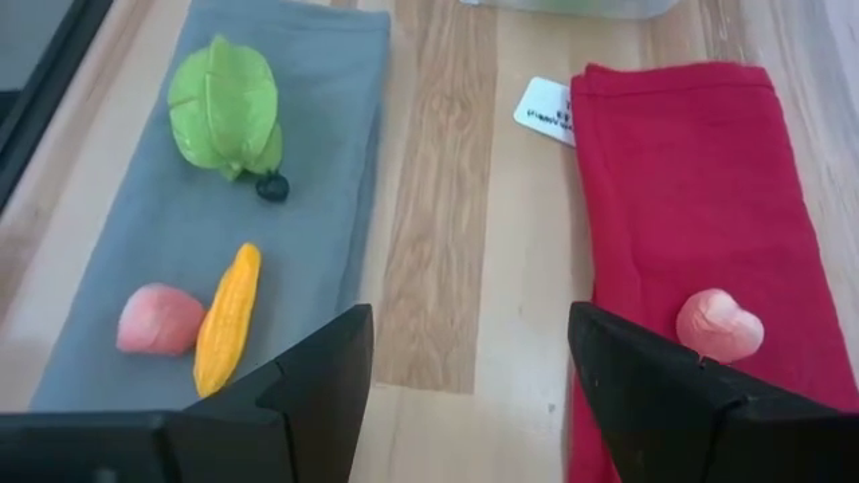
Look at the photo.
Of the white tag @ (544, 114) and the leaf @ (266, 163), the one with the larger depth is the white tag.
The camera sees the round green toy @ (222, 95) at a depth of 18.9 centimetres.
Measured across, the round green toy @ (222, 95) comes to 4.7 centimetres.
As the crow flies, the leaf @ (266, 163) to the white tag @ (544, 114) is 15.1 centimetres.
